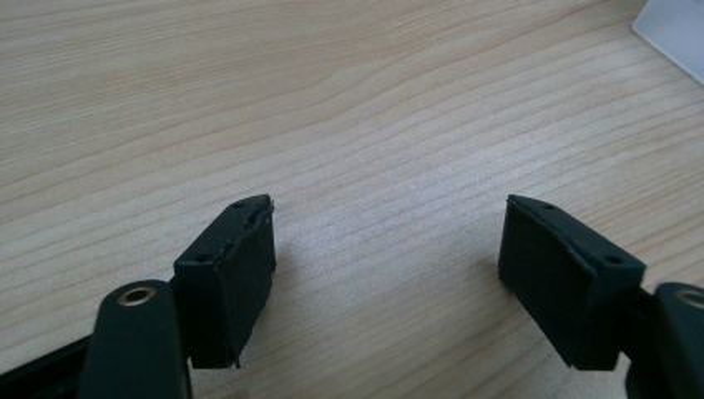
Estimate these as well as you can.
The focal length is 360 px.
**Which one is deeper in the image, pixel [469, 50] or pixel [133, 250]?**
pixel [469, 50]

**Tell which is farther away: pixel [530, 82] or pixel [455, 291].**
pixel [530, 82]

**Pixel [52, 29] is how far from the camera? Report lengths in m. Digits only.**
0.161

**What is the distance between the camera and pixel [655, 147]? Report lengths in m. Digits only.**
0.129

**Camera-to-pixel [352, 198] range? Report lengths in m. Digits only.**
0.119

